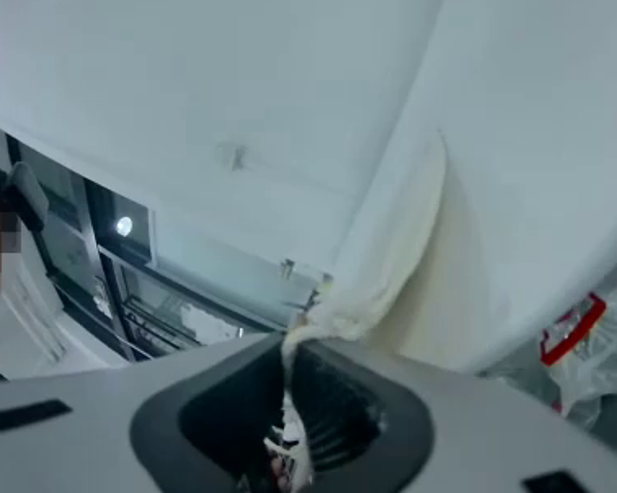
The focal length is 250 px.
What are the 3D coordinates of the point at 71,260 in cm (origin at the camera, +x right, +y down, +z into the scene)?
(-333.8, 31.3, 265.5)

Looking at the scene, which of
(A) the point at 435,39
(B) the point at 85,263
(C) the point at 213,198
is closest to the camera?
(A) the point at 435,39

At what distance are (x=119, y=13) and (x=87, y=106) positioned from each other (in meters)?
0.476

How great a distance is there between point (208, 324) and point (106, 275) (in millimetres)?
1172

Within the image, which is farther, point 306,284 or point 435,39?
point 306,284

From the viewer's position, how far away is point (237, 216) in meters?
0.947

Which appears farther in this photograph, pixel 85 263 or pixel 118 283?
pixel 85 263

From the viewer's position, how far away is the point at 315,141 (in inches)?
28.31

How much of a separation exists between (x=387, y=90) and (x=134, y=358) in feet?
14.601

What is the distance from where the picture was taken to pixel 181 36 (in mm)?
585

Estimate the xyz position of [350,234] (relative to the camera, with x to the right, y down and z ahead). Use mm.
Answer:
(142, -40, 834)

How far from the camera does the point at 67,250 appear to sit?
2528 mm

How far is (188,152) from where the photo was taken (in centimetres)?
83.1

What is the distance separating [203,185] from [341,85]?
63.2cm

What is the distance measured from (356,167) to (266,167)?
0.303 metres

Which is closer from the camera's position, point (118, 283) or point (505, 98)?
point (505, 98)

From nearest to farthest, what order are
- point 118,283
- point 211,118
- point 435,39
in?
1. point 435,39
2. point 211,118
3. point 118,283

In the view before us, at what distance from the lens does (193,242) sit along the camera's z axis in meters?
1.577

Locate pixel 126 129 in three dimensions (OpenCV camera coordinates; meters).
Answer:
(-0.781, -0.481, 0.823)

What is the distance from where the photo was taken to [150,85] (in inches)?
27.49

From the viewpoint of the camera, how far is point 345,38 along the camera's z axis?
0.531 meters

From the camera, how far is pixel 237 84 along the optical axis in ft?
2.159

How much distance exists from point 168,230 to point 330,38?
5.093ft
